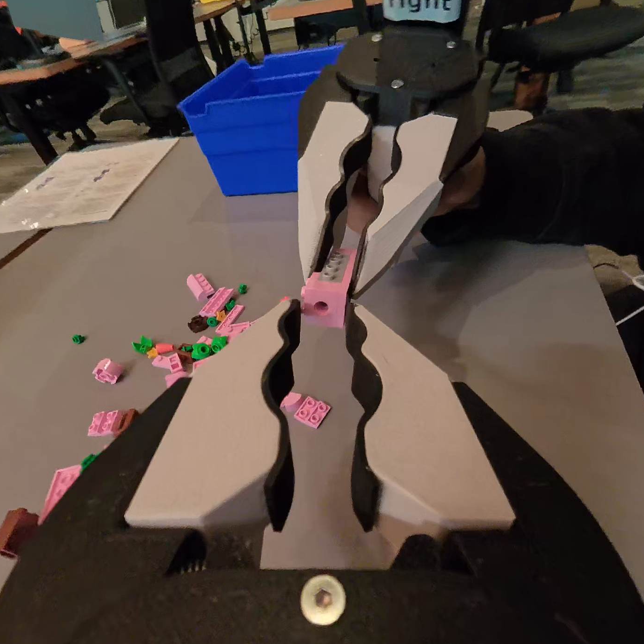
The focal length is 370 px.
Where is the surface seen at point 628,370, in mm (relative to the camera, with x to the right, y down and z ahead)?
(181, 29, 214)

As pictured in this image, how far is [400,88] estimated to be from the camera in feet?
0.628

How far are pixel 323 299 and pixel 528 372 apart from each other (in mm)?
153

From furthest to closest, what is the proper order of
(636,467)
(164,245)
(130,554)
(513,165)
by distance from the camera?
(164,245) → (513,165) → (636,467) → (130,554)

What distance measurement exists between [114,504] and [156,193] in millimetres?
525

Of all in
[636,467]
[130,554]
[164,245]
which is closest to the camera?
[130,554]

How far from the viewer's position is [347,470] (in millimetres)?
197

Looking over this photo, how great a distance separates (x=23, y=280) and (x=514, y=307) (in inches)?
18.43

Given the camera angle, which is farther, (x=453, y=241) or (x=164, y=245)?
(x=164, y=245)

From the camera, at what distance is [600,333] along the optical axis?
0.236 meters

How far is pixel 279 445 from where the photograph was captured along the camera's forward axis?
3.00 inches

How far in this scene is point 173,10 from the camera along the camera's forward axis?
190.7 cm

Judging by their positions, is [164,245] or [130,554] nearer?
[130,554]

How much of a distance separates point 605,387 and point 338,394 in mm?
154

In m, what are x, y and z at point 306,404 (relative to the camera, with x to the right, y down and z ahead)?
(-0.009, 0.051, 0.227)

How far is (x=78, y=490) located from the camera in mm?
67

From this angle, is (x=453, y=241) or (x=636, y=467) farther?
(x=453, y=241)

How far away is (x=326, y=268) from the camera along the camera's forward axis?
15.7 centimetres

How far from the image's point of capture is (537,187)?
0.285m

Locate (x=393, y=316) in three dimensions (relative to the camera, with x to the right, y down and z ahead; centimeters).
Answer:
(5.4, -0.3, 27.7)

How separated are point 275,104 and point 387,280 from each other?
0.214 meters

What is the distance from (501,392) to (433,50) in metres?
0.189

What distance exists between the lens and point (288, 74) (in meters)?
0.545
